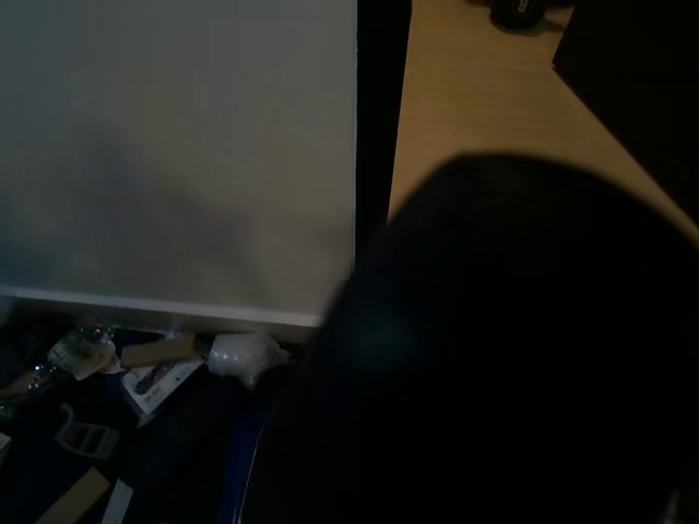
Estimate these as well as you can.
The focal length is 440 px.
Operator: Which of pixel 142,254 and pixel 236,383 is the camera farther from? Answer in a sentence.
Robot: Out of pixel 142,254 and pixel 236,383, the one further from the camera is pixel 236,383.
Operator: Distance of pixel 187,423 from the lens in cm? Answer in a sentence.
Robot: From where the picture was taken, pixel 187,423 is about 61.4 cm away.
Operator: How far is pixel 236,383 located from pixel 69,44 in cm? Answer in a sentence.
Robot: distance from pixel 236,383 to pixel 69,44 is roughly 46.6 cm
